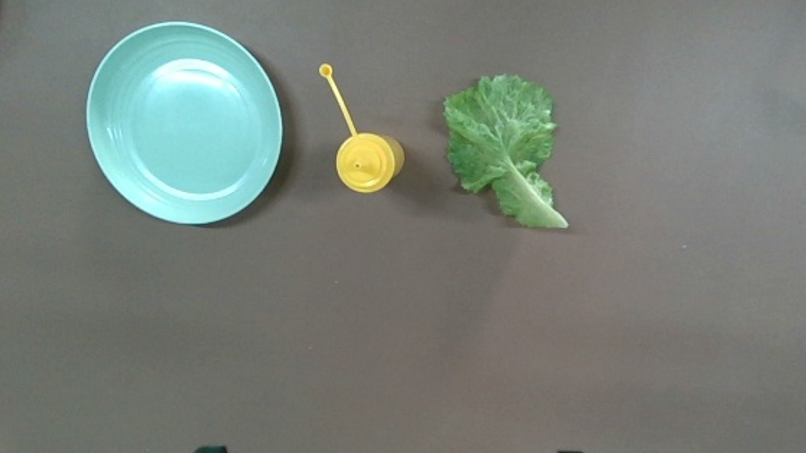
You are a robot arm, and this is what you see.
> How broad is the mint-green plate at column 185, row 121 (cm)?
About 19.6 cm.
> Find the depth of the lettuce leaf at column 499, row 120. (Unit: cm)
About 56.5 cm.
> Checking: how far is the mint-green plate at column 185, row 121 from my camera right now (cm)?
About 57.6 cm.
